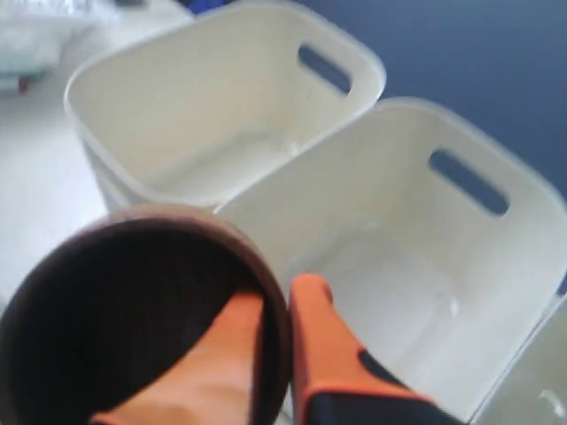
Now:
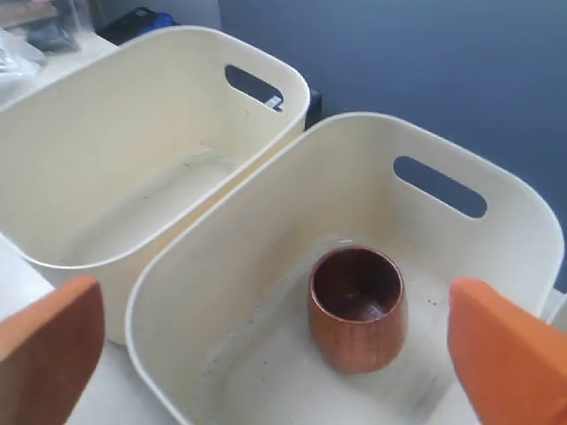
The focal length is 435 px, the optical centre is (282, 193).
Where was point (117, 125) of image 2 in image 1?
[191, 84]
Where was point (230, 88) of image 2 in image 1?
[299, 69]
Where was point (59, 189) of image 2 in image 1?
[134, 133]
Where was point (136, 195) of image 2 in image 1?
[194, 151]
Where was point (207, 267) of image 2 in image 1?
[274, 213]
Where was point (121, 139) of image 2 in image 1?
[192, 97]
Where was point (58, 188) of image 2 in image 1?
[134, 131]
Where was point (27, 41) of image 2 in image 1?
out of view
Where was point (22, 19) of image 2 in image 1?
out of view
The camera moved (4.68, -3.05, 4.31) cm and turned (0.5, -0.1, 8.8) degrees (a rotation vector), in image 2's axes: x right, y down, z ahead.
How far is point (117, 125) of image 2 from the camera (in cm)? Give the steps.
In image 1: (191, 84)
Lens distortion: small
Corrected for the turn = (191, 84) rotated by (-0.5, 0.1, -8.8) degrees = (177, 103)
Disparity in x = 177 - 117 = 60 px
Pixels from centre = 177 - 282 = -105 px
Depth = (focal length * move right - pixels from centre * move ahead) / disparity = (435 * 4.68 - (-105) * 4.31) / 60 = (2035.8 - (-452.55)) / 60 = 2488.35 / 60 = 41.5 cm
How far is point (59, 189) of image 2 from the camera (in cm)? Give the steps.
In image 1: (134, 133)
Lens distortion: small
Corrected for the turn = (134, 133) rotated by (-0.5, 0.1, -8.8) degrees = (128, 160)
Disparity in x = 128 - 59 = 69 px
Pixels from centre = 128 - 282 = -154 px
Depth = (focal length * move right - pixels from centre * move ahead) / disparity = (435 * 4.68 - (-154) * 4.31) / 69 = (2035.8 - (-663.74)) / 69 = 2699.54 / 69 = 39.1 cm
